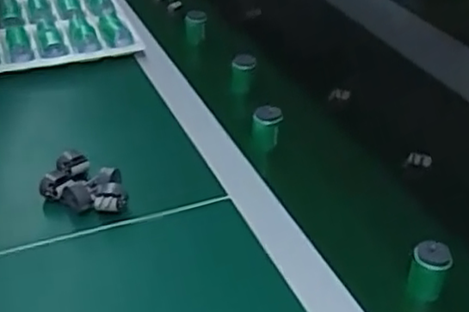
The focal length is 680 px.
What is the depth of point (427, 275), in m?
0.533
